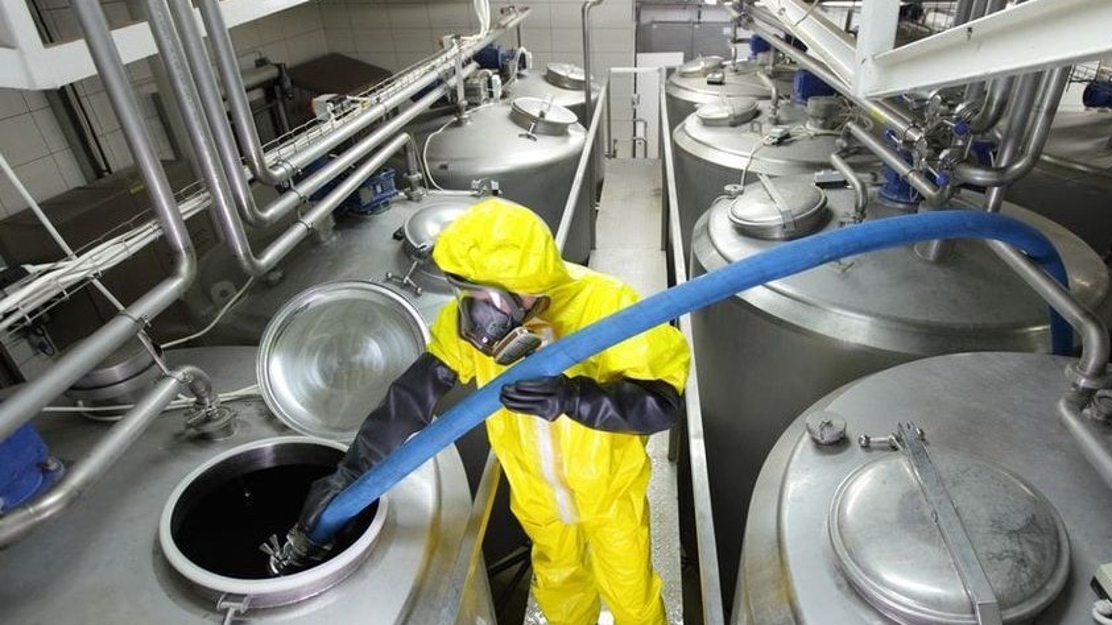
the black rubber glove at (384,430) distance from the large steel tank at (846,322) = 1.4 meters
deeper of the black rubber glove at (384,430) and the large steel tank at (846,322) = The large steel tank
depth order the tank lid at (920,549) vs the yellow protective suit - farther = The yellow protective suit
